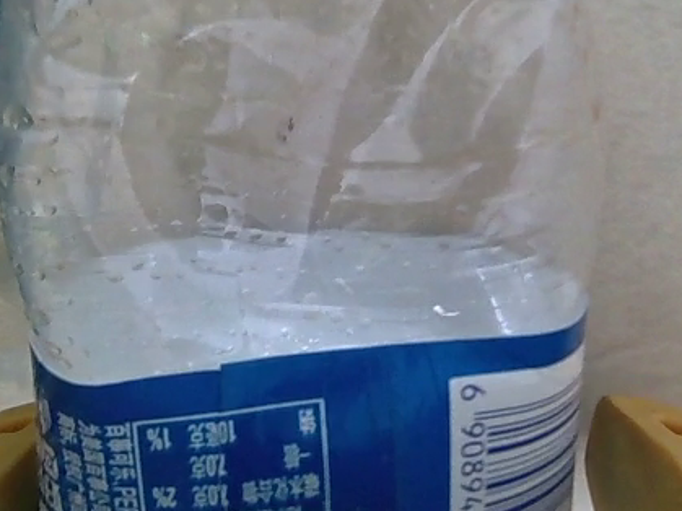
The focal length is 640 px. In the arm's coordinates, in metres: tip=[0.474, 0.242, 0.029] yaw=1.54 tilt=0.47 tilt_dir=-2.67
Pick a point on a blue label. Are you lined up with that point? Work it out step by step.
Blue label: at (378, 435)
Where the gripper would land: (345, 425)
Gap right in the image ≈ 0.011 m
Gap up in the image ≈ 0.011 m
Image right, in the arm's axes = (cos(yaw), sin(yaw)) = (cos(1.54), sin(1.54)) = (0.031, 1.000)
Image up, in the arm's axes = (-sin(yaw), cos(yaw)) = (-1.000, 0.031)
Move = gap right · image right + gap up · image up = 0.011 · (0.031, 1.000) + 0.011 · (-1.000, 0.031) = (-0.011, 0.011) m
New position = tip + move = (0.474, 0.242) + (-0.011, 0.011) = (0.463, 0.253) m
Distance to move = √((-0.011)² + 0.011²) = 0.016 m
Lined up (within 0.02 m)? 0.016 < 0.02, so yes
